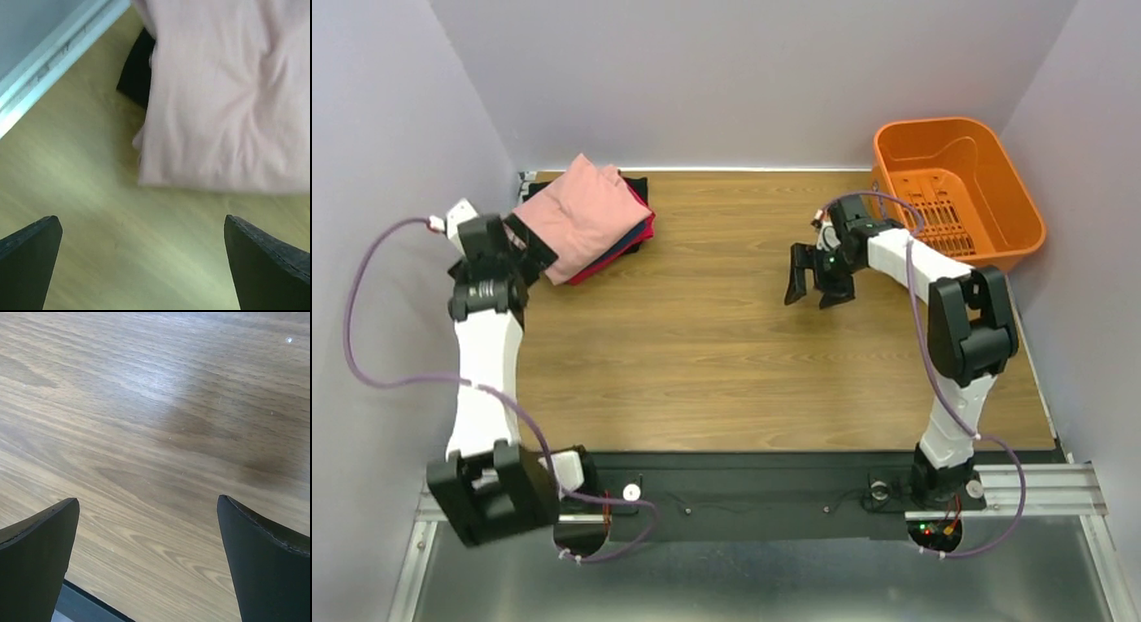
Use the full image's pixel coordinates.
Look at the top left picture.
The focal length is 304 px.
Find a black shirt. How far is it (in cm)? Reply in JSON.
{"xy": [136, 68], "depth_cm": 33.5}
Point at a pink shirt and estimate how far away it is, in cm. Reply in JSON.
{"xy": [260, 91], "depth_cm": 26.5}
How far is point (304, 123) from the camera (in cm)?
27.5
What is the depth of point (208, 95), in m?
0.255
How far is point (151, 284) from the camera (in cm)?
36.3
